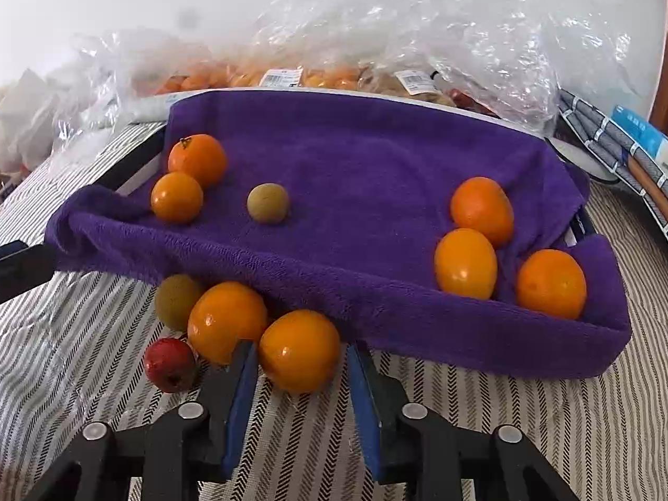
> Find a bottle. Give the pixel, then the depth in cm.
not in frame
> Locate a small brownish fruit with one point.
(268, 203)
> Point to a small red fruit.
(169, 365)
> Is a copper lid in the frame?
no
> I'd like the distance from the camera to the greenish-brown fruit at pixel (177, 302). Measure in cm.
14 cm
